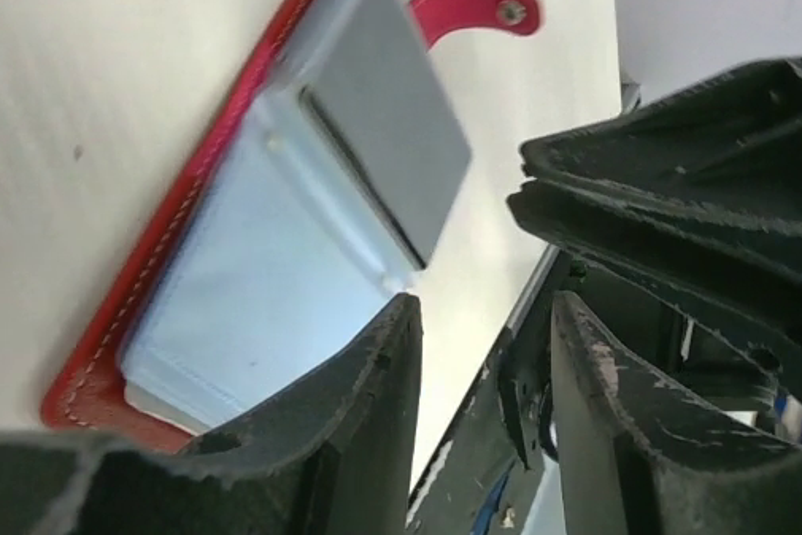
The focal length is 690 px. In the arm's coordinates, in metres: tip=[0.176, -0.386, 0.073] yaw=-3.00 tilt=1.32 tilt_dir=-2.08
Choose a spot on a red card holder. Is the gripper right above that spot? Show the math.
Red card holder: pixel (456, 5)
Where the gripper would land: (271, 298)
Offset right in the picture ≈ 0.087 m
Offset up in the picture ≈ 0.097 m
Picture right, in the arm's axes = (cos(yaw), sin(yaw)) = (cos(-3.00), sin(-3.00)) = (-0.990, -0.141)
Picture up, in the arm's axes = (-sin(yaw), cos(yaw)) = (0.141, -0.990)
Move = offset right × picture right + offset up × picture up = 0.087 × (-0.990, -0.141) + 0.097 × (0.141, -0.990) = (-0.072, -0.108) m
Target = tip + move = (0.176, -0.386) + (-0.072, -0.108) = (0.104, -0.494) m
Distance to move = √((-0.072)² + (-0.108)²) = 0.130 m
Lined up (within 0.02 m)? 0.130 ≥ 0.02, so no
